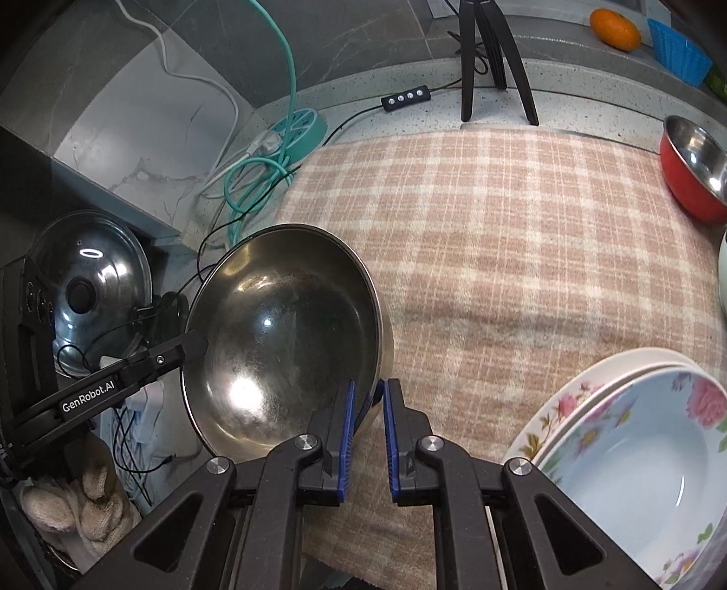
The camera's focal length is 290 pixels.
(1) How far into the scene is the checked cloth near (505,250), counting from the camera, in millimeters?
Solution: Approx. 189 mm
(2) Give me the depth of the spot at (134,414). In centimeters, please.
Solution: Approx. 34.0 cm
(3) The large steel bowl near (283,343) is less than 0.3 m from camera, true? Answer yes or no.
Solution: Yes
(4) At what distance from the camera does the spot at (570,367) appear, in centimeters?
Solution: Approx. 14.7 cm
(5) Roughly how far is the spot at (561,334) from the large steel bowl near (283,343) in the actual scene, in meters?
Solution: Approx. 0.183 m
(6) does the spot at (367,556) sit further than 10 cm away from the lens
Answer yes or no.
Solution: Yes
